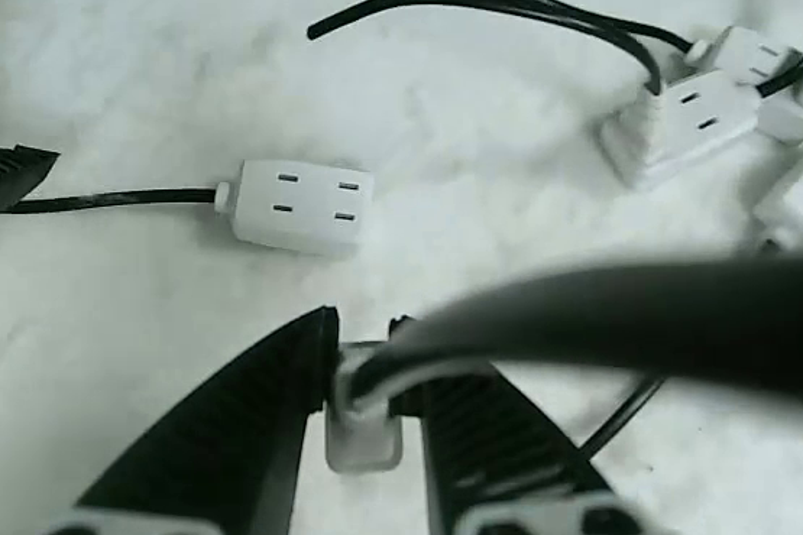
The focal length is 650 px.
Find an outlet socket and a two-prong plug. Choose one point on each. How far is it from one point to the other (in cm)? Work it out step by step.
Outlet socket: pixel (292, 204), depth ≈ 23.6 cm
Two-prong plug: pixel (358, 444), depth ≈ 12.9 cm
Offset in the image plane ≈ 5.9 cm
Depth offset = 23.6 - 12.9 = 10.7 cm
Total distance = √(offset in the image plane² + depth offset²) = √(5.9² + 10.7²) = 12.2 cm
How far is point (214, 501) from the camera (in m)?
0.082
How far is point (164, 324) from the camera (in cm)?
23.4
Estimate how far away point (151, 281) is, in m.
0.239
